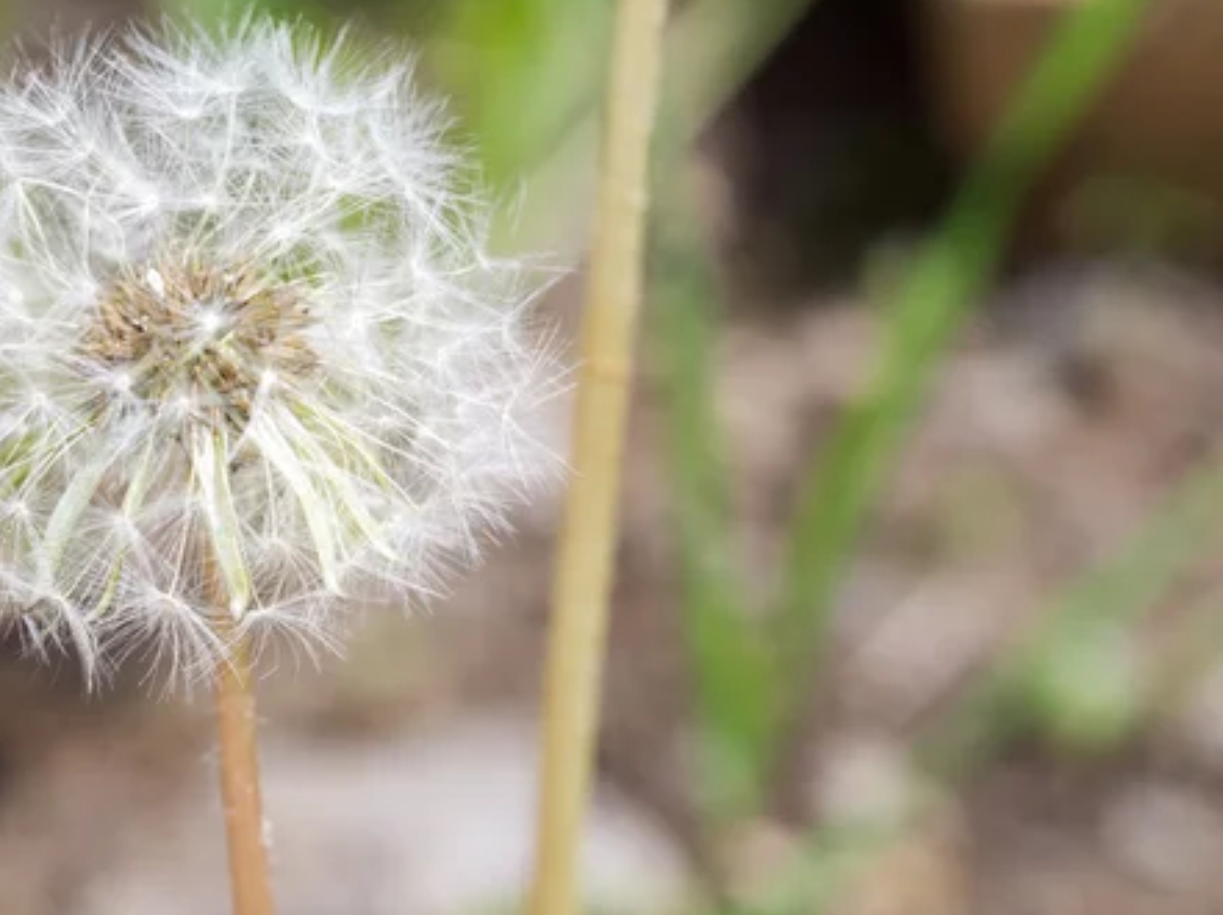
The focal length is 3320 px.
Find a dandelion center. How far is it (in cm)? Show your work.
Position in the image: (201, 334)
Endpoints: (95, 320), (314, 353)
Apparent span = √((314 - 95)² + (353 - 320)²) = 221 px
Physical span ≈ 1.3 cm
Depth = focal length · physical span / apparent span = 3320 · 1.3 / 221 = 19.5 cm
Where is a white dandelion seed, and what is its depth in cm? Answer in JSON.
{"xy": [187, 347], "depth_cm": 20.0}
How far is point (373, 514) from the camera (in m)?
0.205
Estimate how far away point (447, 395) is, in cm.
21.8
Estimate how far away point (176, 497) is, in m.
0.200
